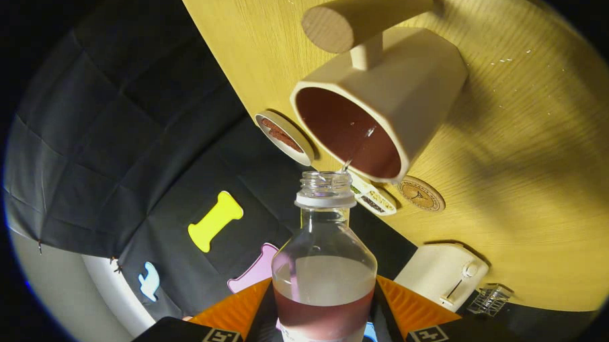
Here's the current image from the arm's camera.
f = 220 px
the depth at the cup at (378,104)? 3.6 in, roughly.
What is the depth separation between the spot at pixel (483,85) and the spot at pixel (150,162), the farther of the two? The spot at pixel (150,162) is 30.6 in farther back.
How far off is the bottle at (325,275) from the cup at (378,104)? About 3.8 in apart.
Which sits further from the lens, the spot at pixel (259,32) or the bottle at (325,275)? The spot at pixel (259,32) is more distant.
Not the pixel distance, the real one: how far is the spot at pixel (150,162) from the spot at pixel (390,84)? roughly 44.9 in
